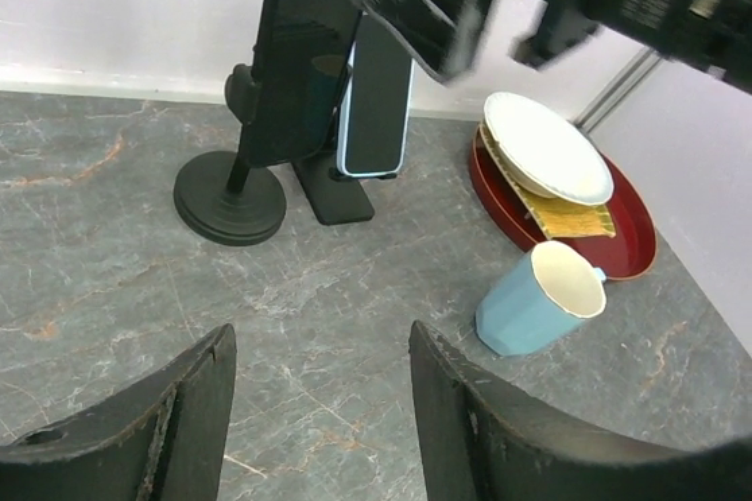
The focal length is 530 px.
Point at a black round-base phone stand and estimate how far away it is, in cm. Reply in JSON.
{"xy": [233, 202], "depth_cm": 51.2}
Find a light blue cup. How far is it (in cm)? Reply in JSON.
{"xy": [537, 298], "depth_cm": 46.7}
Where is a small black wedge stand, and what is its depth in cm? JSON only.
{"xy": [334, 195], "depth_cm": 58.0}
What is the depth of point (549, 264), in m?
0.492
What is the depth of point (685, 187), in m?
0.810
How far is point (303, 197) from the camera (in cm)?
57.4
